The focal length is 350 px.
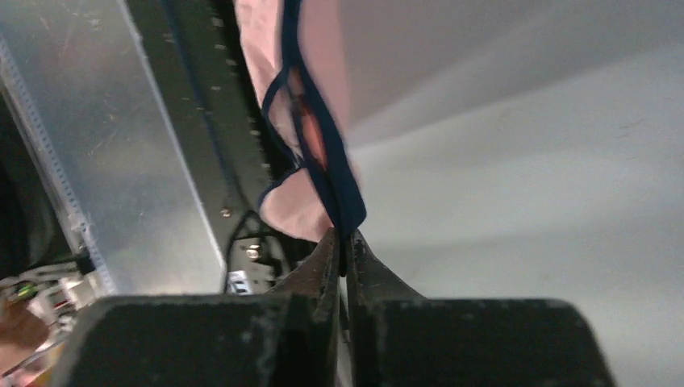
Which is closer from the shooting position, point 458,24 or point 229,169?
point 458,24

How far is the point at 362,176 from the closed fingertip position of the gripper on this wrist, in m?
0.135

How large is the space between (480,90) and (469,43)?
30mm

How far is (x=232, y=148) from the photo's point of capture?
13.64 inches

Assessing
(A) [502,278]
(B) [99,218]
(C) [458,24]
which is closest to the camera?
(C) [458,24]

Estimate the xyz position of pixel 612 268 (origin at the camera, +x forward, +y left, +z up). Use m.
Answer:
(0.207, -0.162, -0.044)

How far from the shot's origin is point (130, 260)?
549 millimetres

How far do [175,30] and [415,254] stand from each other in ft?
1.025

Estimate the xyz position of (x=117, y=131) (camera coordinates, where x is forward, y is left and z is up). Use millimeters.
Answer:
(451, 298, 83)

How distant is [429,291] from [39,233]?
0.865 m

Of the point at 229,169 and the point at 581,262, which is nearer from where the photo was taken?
the point at 581,262

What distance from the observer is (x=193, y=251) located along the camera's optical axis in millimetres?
441

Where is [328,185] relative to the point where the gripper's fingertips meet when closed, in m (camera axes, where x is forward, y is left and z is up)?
(-0.014, 0.006, 0.021)

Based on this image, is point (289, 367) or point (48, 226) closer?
point (289, 367)

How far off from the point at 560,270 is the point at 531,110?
105mm

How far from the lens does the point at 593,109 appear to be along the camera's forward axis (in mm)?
189

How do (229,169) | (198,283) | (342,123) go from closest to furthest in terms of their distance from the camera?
(342,123)
(229,169)
(198,283)

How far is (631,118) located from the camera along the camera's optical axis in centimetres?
18.2

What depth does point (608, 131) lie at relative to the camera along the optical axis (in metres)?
0.189

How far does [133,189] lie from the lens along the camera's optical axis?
0.474m

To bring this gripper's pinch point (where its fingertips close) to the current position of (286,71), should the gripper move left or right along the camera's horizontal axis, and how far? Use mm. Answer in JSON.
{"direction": "left", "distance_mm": 24}

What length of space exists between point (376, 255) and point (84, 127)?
1.565 ft

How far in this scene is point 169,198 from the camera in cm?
43.2

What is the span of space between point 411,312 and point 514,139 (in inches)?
8.29

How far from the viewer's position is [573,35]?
0.605ft

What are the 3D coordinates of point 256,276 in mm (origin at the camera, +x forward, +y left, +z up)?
(374, 95, -88)

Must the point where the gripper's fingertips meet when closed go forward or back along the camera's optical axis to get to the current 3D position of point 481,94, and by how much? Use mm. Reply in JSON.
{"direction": "forward", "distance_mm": 67}
